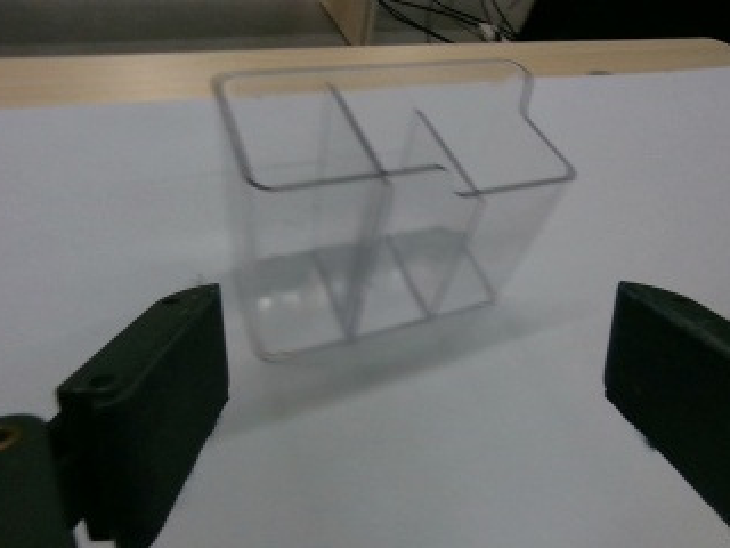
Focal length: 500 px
With the point at [664, 407] set to zero depth, the point at [398, 206] sits at 8.8 cm.
Seen from the camera, the point at [578, 288] lies at a depth of 27.3 cm.
Looking through the camera, the point at [409, 236] is about 18.3 cm away.
